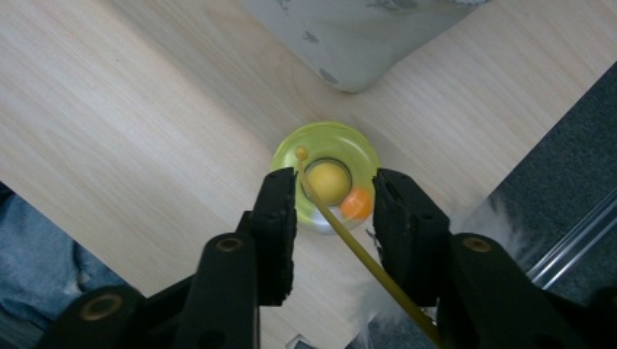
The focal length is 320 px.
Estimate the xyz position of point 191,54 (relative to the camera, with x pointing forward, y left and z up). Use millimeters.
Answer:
(279, 103, 106)

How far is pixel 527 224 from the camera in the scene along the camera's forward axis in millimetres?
949

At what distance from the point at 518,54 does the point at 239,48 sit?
247 millimetres

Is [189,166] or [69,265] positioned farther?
[69,265]

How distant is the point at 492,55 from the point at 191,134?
0.278 meters

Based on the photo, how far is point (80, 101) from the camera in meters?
0.282

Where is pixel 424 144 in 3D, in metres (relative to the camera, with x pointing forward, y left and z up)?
(0.287, -0.105, 0.027)

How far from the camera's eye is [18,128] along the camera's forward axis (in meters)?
0.285

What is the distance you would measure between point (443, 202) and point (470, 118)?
0.263 ft

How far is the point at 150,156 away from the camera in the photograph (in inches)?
11.31

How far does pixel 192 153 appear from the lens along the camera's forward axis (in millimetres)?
287

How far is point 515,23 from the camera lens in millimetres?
276

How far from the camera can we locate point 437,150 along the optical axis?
0.287 meters

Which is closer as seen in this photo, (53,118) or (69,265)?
(53,118)

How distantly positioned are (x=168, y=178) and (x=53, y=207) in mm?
112

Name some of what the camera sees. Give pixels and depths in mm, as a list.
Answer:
- yellow-green toy (325, 154): 231 mm

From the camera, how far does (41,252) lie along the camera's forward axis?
12.42 inches
